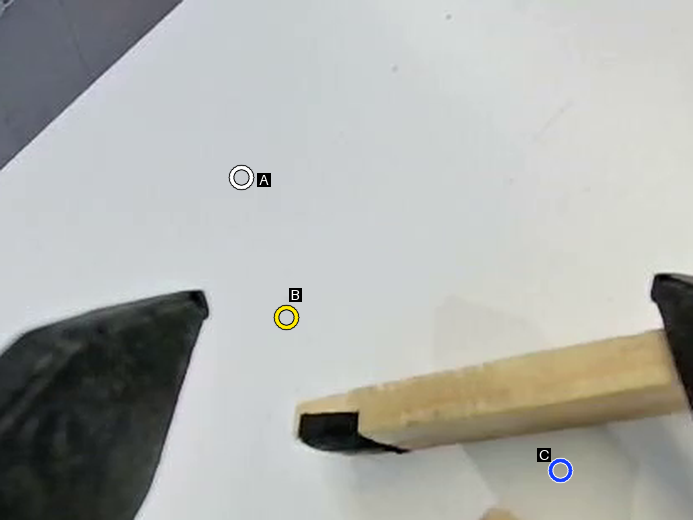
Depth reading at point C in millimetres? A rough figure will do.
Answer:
112
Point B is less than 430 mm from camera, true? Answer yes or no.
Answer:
Yes
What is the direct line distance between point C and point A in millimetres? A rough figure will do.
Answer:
167
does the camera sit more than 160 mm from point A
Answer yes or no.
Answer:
Yes
